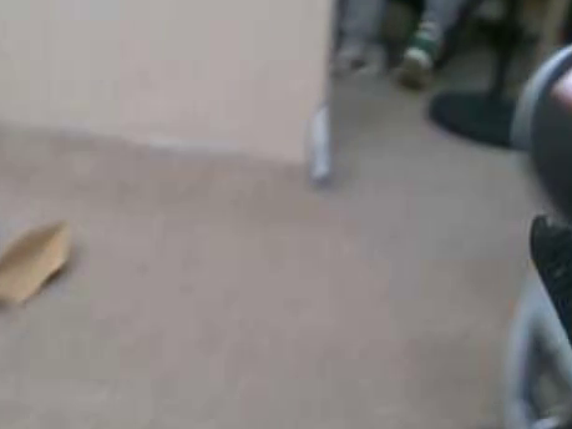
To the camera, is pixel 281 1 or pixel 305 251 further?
pixel 281 1

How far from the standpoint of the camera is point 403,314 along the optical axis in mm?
1056

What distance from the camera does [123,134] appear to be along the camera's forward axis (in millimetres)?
1554

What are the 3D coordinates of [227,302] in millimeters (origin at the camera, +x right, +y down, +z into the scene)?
(-100, 109, 999)

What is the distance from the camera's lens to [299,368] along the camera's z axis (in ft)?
2.934

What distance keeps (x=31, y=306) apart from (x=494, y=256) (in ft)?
2.957

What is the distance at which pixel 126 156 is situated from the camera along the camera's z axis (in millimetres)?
1442

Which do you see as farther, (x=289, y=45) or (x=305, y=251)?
(x=289, y=45)

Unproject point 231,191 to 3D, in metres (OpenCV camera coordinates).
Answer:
(-0.129, -0.039, 1.365)

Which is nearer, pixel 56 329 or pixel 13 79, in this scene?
pixel 56 329

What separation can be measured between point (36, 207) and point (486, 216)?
99.7 centimetres

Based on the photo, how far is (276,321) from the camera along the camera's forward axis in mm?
980

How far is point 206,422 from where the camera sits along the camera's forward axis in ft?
2.527

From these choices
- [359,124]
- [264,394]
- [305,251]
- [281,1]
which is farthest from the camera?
[359,124]

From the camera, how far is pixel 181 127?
1.563 m

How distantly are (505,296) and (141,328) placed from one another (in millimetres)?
667

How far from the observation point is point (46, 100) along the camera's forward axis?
5.013ft

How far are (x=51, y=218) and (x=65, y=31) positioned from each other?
0.498 meters

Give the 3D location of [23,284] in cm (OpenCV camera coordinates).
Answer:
(-42.8, 8.6, 93.8)

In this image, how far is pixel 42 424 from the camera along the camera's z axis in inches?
28.16

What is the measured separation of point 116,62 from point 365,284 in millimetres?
791

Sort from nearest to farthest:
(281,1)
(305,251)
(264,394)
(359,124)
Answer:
(264,394) → (305,251) → (281,1) → (359,124)

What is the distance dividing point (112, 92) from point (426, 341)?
3.071 ft
